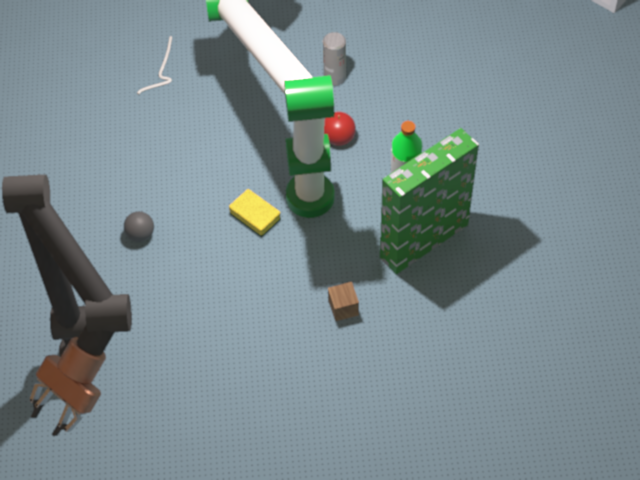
**depth of the box seen at <427, 200>
(1) 11.4 m
(2) 2.7 m
(3) 5.5 m**
2

**depth of point <279, 135>
(1) 3.0 m
(2) 1.7 m**
1

**depth of the sponge seen at <254, 212>
(1) 2.9 m
(2) 1.5 m**
1

**depth of the can seen at <334, 57>
(1) 6.6 m
(2) 3.0 m
(3) 2.1 m
(4) 4.5 m**
2

**depth of point <466, 104>
(1) 1.6 m
(2) 3.1 m**
2

**depth of the block seen at <343, 301>
(1) 1.6 m
(2) 2.7 m**
2

**Which is nearer to the camera, would you say: point <318, 136> or point <237, 50>?
(1) point <318, 136>
(2) point <237, 50>**
1

